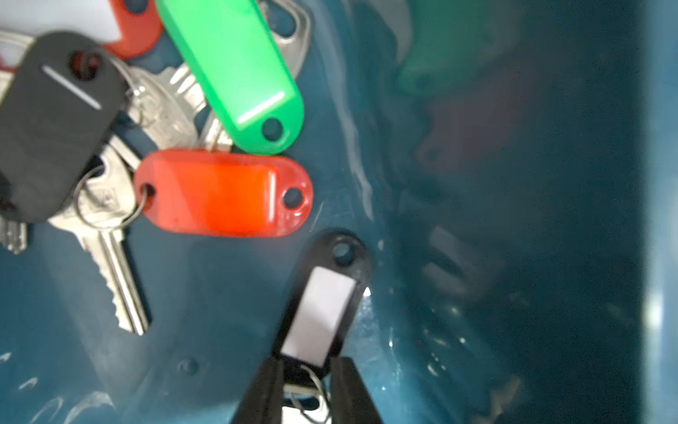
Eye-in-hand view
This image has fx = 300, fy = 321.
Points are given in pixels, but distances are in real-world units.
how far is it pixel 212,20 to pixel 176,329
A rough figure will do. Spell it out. Eight centimetres
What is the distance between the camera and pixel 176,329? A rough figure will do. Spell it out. Nine centimetres
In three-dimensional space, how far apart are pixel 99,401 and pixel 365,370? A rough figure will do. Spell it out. Nine centimetres
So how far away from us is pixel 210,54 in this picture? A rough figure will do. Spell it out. Seven centimetres
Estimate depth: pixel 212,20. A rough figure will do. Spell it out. Seven centimetres
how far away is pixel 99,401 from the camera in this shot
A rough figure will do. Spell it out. Nine centimetres
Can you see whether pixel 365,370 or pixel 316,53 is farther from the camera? Pixel 365,370
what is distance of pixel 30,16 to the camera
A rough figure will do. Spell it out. Six centimetres
